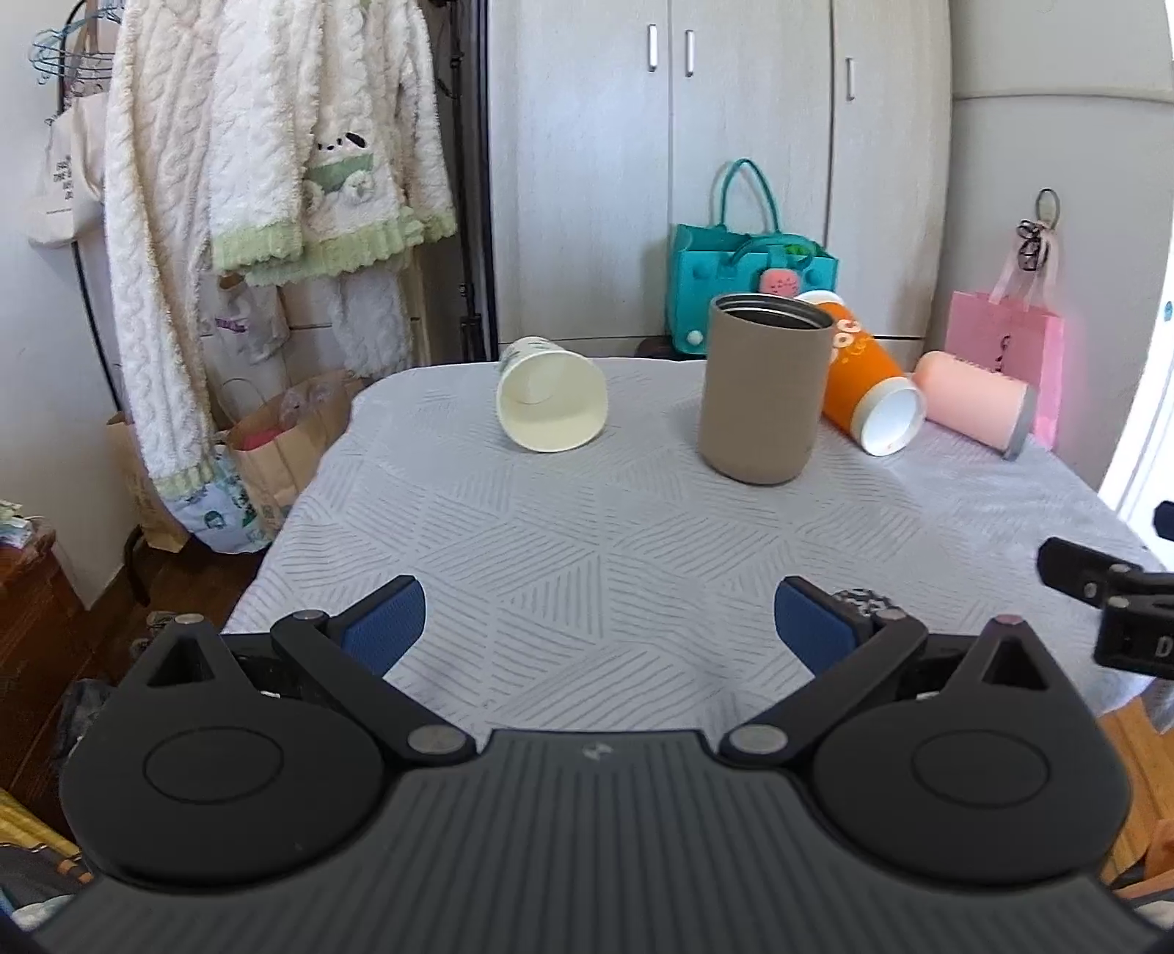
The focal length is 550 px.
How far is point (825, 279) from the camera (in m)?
0.893
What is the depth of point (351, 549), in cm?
27.4
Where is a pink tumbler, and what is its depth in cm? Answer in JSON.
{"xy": [976, 402], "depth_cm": 36.3}
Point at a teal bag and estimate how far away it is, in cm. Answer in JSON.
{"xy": [711, 260], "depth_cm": 85.5}
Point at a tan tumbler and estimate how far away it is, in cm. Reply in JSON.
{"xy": [768, 346], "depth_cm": 28.1}
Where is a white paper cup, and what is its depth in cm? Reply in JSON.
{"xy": [552, 392], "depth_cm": 35.3}
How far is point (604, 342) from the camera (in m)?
1.110
